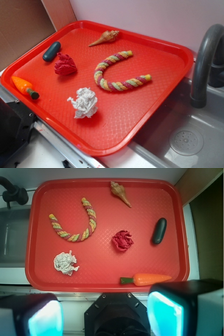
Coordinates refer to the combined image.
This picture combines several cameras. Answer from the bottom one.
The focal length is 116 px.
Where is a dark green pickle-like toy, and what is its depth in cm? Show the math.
Position in the image: (160, 230)
Opposite edges: (155, 244), (164, 218)
Size in pixels = √((164 − 155)² + (244 − 218)²) = 28 px
Physical size ≈ 6.9 cm
Depth = focal length × physical size / size in pixels = 116 × 6.9 / 28 = 28.6 cm
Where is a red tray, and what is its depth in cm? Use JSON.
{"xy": [105, 285], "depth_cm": 27.7}
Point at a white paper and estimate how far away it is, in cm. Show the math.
Position in the image: (65, 263)
Opposite edges: (56, 269), (75, 258)
Size in pixels = √((75 − 56)² + (269 − 258)²) = 22 px
Physical size ≈ 5.1 cm
Depth = focal length × physical size / size in pixels = 116 × 5.1 / 22 = 26.9 cm
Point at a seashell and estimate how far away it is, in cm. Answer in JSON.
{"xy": [120, 192], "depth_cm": 29.7}
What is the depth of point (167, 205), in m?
0.310
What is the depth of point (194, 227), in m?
0.305
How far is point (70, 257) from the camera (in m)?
0.249
